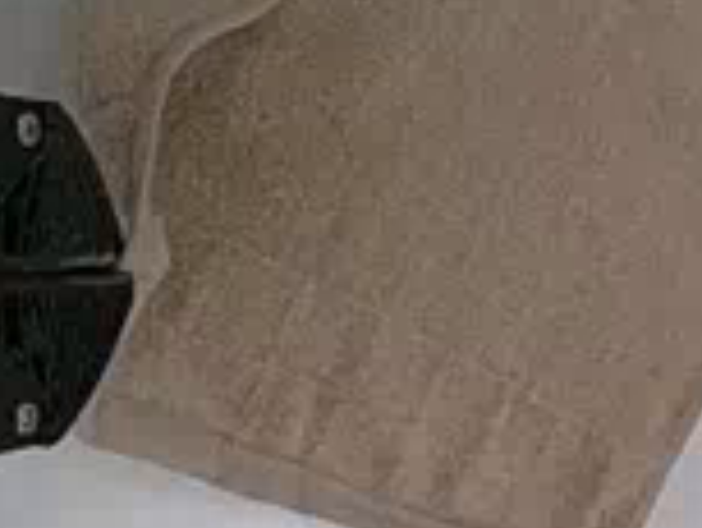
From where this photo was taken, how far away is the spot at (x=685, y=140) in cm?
37.2
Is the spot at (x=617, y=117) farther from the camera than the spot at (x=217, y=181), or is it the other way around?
spot at (x=617, y=117)
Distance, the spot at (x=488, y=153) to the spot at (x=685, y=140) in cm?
8.9
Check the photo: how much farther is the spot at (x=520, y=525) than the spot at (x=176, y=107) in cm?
7.8
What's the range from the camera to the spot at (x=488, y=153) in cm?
33.7
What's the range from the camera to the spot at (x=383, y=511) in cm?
34.5
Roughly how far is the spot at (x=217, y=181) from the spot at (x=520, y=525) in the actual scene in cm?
17.5
